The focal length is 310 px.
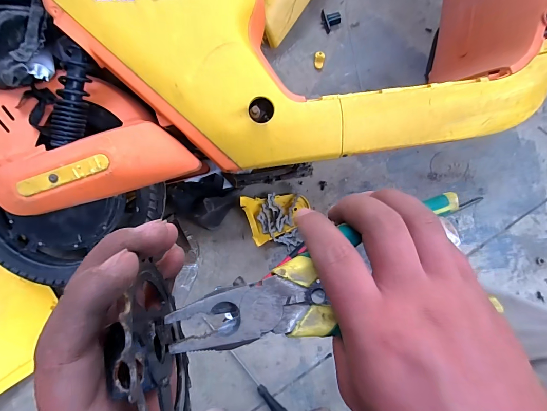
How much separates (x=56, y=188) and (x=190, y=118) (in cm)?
23.9

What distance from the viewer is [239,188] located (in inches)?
28.39

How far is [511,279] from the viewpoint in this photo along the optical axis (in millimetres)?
754

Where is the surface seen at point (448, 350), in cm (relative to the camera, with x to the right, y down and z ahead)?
(8.0, 6.7, 14.6)

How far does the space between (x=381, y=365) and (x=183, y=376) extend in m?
0.104

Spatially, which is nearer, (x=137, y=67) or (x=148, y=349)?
(x=148, y=349)

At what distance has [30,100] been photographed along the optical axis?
1.595ft

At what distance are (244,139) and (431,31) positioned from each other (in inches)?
25.72

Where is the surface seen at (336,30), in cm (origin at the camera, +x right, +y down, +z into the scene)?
(16.5, -46.8, 81.5)

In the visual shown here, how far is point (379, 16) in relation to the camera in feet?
2.731

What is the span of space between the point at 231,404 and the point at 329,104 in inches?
26.42

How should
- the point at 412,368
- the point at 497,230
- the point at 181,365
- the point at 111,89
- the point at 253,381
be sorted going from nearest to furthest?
the point at 412,368 → the point at 181,365 → the point at 111,89 → the point at 253,381 → the point at 497,230

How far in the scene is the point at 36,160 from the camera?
48.1 cm

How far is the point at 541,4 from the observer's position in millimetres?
500

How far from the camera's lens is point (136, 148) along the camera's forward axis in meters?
0.475

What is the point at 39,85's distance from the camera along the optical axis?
495 millimetres

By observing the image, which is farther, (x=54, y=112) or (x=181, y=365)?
(x=54, y=112)

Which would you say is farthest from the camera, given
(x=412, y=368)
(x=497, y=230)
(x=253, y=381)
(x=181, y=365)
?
(x=497, y=230)

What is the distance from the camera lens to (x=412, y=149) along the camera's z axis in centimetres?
78.8

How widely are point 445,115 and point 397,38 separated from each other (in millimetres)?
429

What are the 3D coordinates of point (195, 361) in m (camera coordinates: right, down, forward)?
(-0.175, 0.348, 0.680)

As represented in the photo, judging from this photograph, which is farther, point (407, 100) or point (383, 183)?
point (383, 183)

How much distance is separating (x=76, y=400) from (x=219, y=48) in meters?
0.484
